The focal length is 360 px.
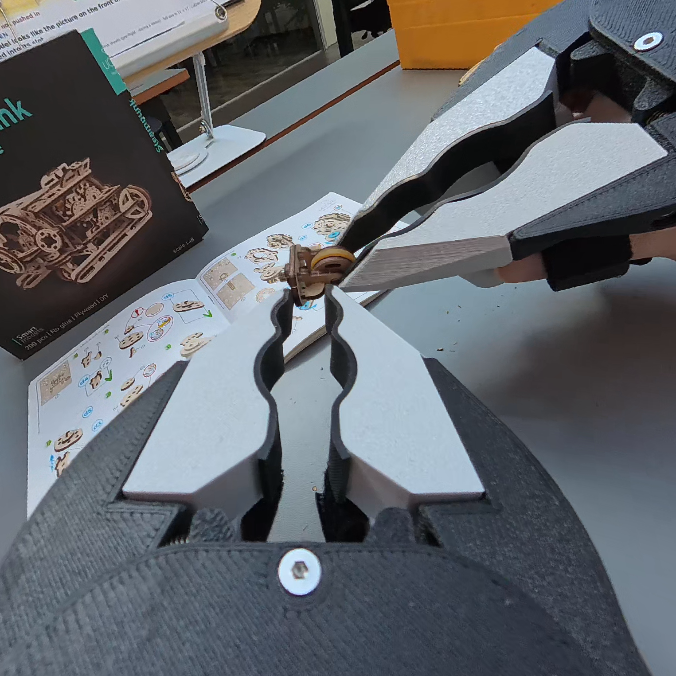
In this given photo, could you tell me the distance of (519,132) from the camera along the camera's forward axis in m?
0.129

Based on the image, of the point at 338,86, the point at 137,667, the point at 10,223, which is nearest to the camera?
the point at 137,667

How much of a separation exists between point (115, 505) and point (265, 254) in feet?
0.832

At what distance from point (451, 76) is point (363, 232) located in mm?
437

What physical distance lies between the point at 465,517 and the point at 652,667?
0.110m

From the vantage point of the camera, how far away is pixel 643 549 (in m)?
0.134

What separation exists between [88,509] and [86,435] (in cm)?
19.5

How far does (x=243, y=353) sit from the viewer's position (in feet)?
0.316

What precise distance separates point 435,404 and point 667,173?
0.086m

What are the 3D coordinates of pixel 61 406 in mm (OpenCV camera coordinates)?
(-195, 47, 237)

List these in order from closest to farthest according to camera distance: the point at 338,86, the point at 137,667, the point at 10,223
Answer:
1. the point at 137,667
2. the point at 10,223
3. the point at 338,86

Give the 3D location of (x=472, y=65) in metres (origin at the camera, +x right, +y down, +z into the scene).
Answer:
(0.163, -0.341, 0.443)

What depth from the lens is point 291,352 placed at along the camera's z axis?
217 millimetres

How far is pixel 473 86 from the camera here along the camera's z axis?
0.453ft

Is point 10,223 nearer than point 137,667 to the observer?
No

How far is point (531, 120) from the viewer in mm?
126

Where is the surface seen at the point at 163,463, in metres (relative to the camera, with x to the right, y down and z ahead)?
(-0.034, 0.024, 0.068)

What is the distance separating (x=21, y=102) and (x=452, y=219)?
0.285 metres

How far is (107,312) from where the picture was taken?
0.303m

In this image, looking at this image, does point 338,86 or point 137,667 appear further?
point 338,86

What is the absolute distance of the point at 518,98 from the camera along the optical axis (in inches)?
4.97

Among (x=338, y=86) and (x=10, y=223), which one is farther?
(x=338, y=86)

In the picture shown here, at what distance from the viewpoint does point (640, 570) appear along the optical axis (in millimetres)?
131
